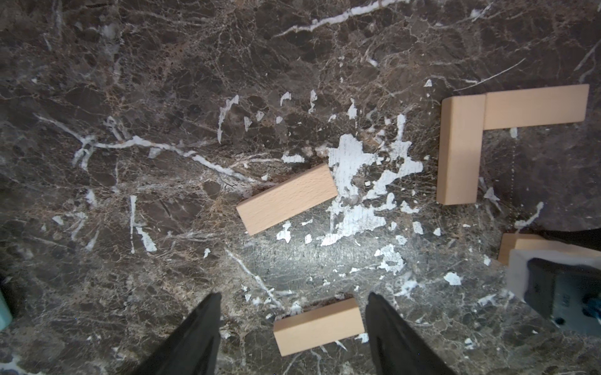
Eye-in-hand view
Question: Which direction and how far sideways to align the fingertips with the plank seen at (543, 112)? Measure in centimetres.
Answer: Looks like 21.6 centimetres right.

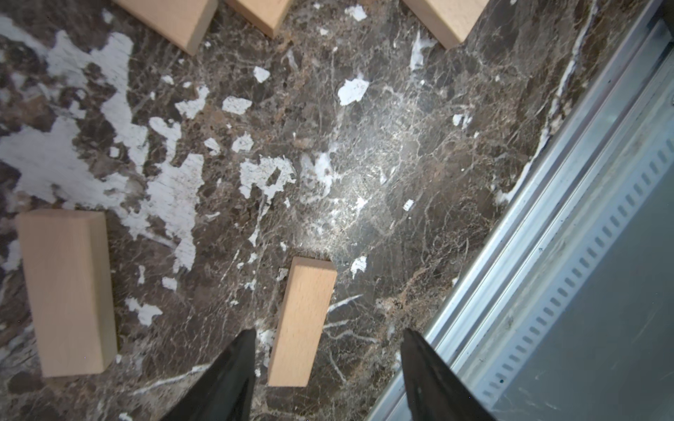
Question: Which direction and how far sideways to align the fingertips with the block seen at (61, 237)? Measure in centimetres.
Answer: Looks like 13.4 centimetres left.

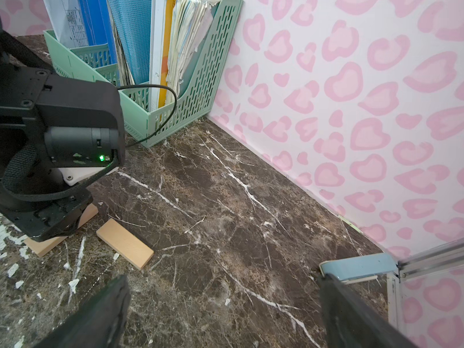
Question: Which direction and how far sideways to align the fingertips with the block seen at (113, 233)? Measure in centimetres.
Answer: Looks like 17.8 centimetres left.

